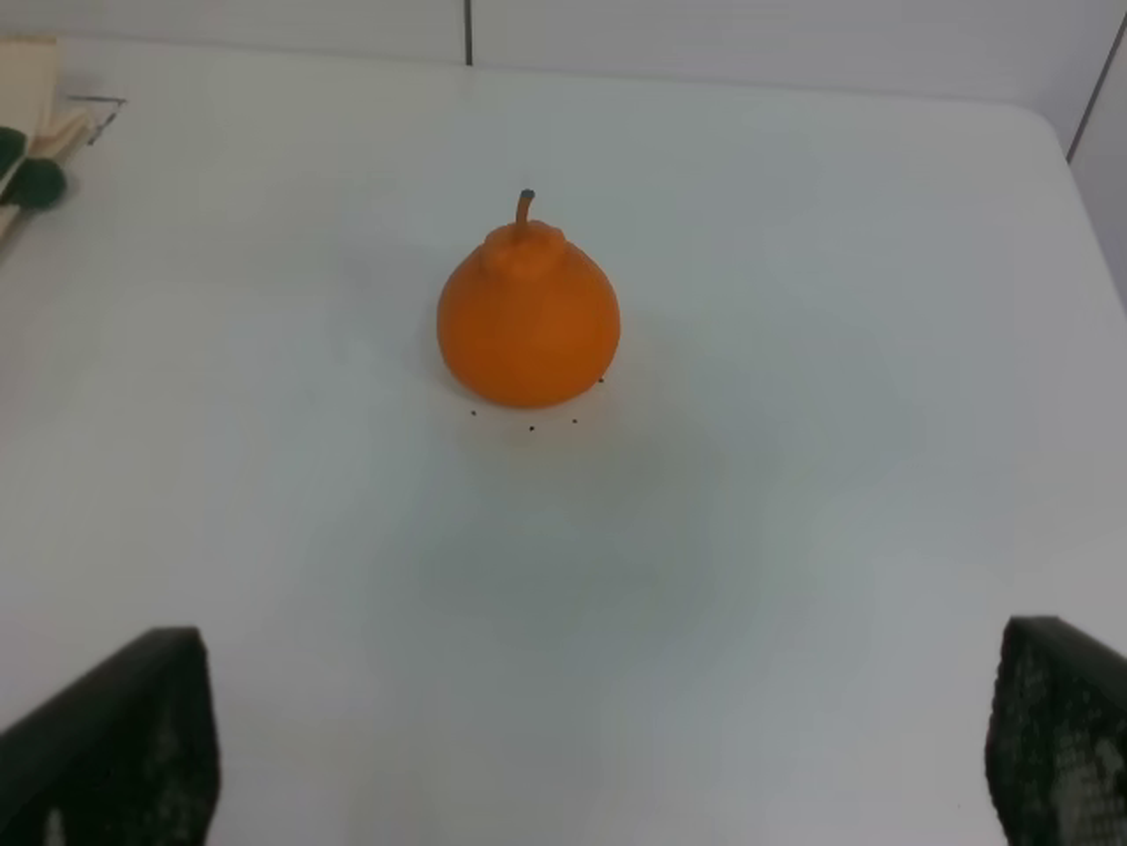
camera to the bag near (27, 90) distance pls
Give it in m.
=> about 0.613 meters
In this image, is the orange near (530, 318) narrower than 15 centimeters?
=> yes
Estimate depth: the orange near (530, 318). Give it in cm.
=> about 46.3 centimeters
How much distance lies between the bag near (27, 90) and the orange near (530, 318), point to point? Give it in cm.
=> about 35.6 centimeters
